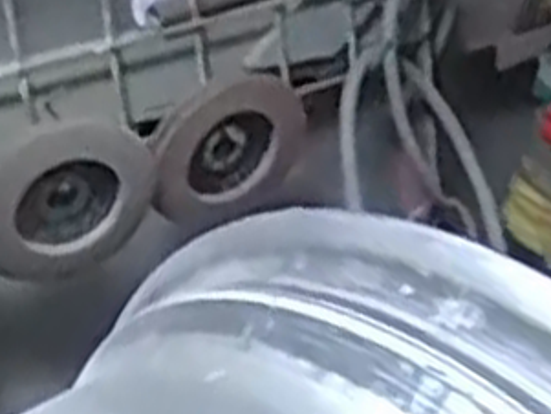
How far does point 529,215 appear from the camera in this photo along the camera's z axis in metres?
0.942

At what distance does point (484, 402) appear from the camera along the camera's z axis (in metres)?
0.348

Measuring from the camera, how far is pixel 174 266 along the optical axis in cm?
50.7

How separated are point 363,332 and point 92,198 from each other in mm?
311

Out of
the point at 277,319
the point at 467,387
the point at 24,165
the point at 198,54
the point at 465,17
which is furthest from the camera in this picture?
the point at 465,17

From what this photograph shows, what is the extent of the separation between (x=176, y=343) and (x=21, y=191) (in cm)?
23.8

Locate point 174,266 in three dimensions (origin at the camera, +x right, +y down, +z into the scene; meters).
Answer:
(-0.037, 0.022, 0.507)

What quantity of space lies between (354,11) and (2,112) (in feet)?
0.704

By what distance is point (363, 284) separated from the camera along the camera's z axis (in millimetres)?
407

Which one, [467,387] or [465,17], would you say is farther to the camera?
[465,17]

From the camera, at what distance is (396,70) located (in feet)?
2.552

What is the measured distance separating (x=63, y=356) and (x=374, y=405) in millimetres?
408

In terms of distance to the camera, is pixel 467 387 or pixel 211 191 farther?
pixel 211 191

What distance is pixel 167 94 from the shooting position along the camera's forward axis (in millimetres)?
705

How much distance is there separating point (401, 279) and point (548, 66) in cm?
52.1

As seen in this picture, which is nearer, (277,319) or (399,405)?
(399,405)

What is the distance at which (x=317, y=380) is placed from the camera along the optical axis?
378mm

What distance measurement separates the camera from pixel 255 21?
73.1 centimetres

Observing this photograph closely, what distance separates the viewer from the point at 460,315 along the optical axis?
378 mm

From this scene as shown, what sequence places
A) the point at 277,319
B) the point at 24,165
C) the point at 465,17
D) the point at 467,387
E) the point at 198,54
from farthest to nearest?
the point at 465,17 > the point at 198,54 > the point at 24,165 > the point at 277,319 > the point at 467,387

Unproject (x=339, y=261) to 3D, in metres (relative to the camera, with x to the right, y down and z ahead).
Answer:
(0.020, 0.017, 0.421)

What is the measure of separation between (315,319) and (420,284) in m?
0.033

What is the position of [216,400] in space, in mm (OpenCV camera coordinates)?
(-17, 55, 387)
